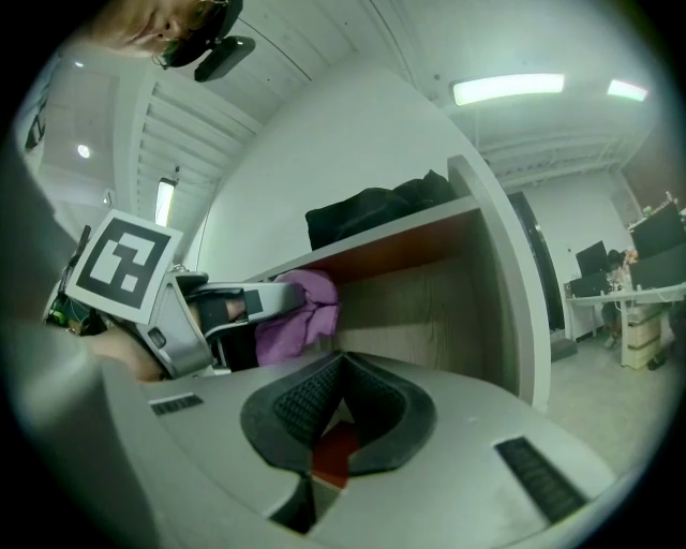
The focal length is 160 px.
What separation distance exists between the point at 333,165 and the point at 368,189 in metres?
0.26

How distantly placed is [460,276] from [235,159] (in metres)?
2.19

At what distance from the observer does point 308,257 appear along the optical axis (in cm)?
17.4

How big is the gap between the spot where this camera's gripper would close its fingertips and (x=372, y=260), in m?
0.11

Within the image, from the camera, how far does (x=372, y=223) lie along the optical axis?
0.482ft

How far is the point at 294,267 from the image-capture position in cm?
18.5

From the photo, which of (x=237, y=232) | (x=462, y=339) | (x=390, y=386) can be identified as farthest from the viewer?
(x=237, y=232)

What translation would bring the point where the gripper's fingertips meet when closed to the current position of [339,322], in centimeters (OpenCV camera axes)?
(0.0, 4.5, 18.6)

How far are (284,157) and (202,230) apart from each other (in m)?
1.66

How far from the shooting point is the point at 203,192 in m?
1.73

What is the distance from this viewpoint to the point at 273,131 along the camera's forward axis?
2.671 ft

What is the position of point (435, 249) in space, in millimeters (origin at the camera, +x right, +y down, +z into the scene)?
(105, -23, 167)

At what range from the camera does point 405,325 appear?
22.8 cm

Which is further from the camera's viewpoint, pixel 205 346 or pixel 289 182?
pixel 289 182

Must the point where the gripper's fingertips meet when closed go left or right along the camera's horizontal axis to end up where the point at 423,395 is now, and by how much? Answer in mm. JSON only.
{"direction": "right", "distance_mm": 40}

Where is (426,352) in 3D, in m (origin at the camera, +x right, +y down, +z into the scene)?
(0.120, 0.120, 0.203)

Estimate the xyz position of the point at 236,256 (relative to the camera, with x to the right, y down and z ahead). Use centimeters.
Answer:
(-47.1, -5.7, 63.4)

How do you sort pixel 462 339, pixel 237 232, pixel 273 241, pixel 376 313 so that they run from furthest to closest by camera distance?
1. pixel 237 232
2. pixel 273 241
3. pixel 376 313
4. pixel 462 339

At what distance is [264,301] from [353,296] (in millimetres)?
184

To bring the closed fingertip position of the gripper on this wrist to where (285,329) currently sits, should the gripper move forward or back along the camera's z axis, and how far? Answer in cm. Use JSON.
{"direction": "forward", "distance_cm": 4.7}

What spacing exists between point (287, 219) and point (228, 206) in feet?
2.69

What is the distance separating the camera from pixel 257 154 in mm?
844

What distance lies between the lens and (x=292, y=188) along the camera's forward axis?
1.568ft

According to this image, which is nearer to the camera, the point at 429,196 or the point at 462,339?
the point at 429,196

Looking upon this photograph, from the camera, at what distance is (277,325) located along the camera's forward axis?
0.506 feet

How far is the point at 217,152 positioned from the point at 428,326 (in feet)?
7.86

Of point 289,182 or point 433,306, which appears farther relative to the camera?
point 289,182
